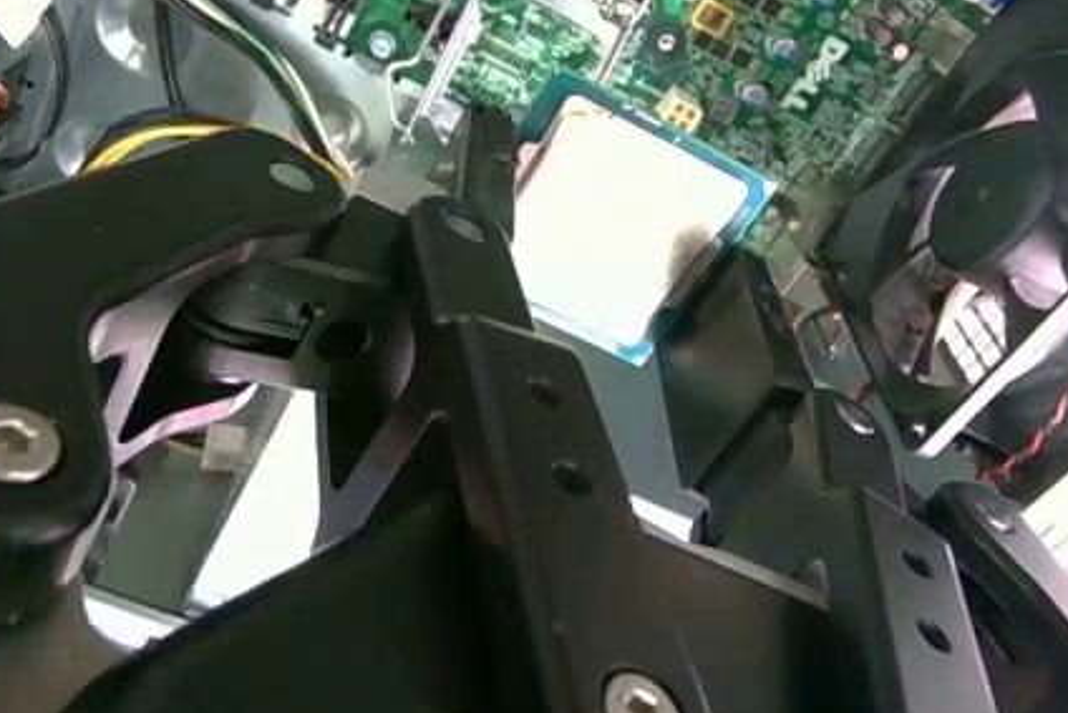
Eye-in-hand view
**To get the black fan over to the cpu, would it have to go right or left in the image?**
left

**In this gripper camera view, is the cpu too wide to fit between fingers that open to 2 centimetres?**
Yes

